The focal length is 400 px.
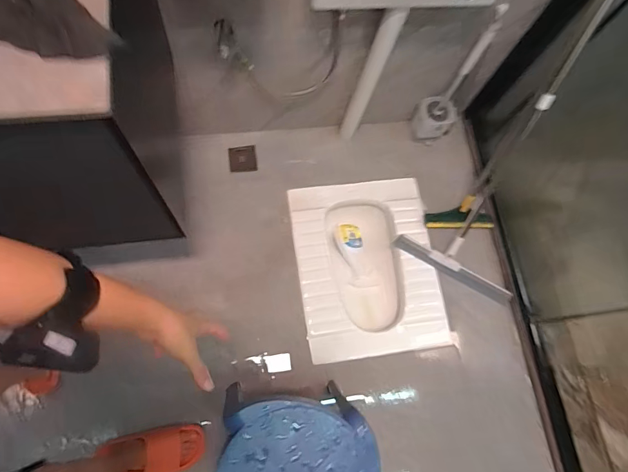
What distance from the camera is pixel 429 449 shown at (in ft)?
3.87

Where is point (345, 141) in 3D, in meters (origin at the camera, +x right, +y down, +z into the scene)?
(0.107, -0.320, 1.372)

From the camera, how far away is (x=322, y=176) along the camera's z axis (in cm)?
132.7

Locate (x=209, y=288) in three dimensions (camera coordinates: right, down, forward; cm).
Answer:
(-33.7, 17.1, 126.7)

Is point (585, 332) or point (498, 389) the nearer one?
point (498, 389)

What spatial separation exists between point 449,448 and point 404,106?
3.528 feet

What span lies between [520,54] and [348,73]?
48.9 centimetres

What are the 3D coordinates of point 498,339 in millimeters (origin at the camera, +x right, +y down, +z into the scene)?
(558, 317, 1214)

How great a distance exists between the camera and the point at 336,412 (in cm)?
69.4

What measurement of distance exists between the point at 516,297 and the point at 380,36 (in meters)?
0.85

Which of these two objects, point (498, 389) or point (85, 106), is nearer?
point (85, 106)

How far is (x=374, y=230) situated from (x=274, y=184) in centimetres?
36.8

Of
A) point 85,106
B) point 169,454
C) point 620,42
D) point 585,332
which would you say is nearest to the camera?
point 85,106

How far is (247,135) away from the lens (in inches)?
51.99

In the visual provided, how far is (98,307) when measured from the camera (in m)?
0.38

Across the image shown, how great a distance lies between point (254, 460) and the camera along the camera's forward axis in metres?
0.66

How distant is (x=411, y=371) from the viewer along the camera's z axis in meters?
1.16

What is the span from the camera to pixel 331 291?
3.967ft

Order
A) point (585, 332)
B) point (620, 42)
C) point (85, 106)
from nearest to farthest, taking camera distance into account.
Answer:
1. point (85, 106)
2. point (620, 42)
3. point (585, 332)

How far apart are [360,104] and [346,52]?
22.9 cm

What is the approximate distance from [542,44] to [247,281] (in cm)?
107.6

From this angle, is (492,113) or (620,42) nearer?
(620,42)

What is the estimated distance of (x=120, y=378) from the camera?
1208mm
